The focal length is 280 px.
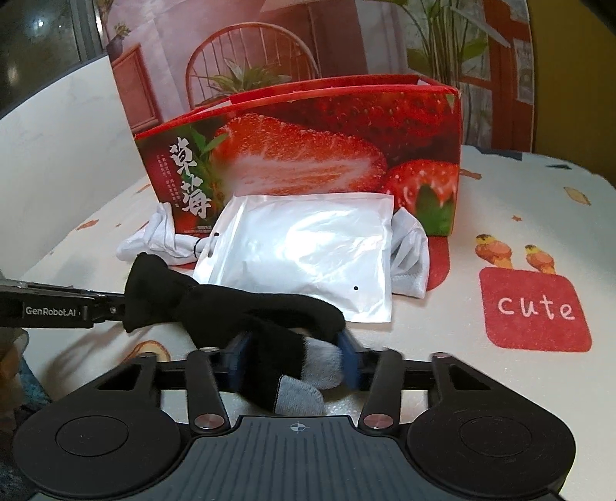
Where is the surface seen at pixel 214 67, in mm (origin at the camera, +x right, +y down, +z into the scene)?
(-216, -553, 629)

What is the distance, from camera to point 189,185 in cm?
27.4

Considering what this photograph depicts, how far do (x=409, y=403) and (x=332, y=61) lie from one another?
2.236 feet

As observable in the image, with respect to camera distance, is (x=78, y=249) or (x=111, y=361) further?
(x=78, y=249)

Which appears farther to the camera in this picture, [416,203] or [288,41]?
[288,41]

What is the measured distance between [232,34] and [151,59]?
1.049 feet

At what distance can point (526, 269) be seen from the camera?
17.9 centimetres

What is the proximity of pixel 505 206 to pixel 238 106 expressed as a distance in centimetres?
29.2

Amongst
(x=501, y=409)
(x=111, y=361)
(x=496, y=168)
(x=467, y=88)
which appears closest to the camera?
(x=501, y=409)

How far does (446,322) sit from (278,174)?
0.581 feet

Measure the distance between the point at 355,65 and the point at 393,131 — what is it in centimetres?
49.6

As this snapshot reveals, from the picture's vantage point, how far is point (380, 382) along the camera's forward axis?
2.88 inches

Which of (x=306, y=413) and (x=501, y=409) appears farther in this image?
(x=306, y=413)

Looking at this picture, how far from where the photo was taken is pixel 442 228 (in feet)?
0.741

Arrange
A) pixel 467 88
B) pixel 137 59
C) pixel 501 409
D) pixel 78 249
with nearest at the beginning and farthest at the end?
pixel 501 409 → pixel 78 249 → pixel 467 88 → pixel 137 59

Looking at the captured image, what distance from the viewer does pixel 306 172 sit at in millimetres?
230

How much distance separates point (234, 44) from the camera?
0.568 m

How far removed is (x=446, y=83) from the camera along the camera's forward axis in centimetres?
46.4

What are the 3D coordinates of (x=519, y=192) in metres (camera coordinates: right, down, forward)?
(0.285, -0.095, 0.269)

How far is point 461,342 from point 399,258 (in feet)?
0.233

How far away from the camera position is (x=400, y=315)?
179 millimetres

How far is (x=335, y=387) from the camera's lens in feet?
0.451

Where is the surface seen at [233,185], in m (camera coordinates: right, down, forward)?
(-0.056, -0.078, 0.260)
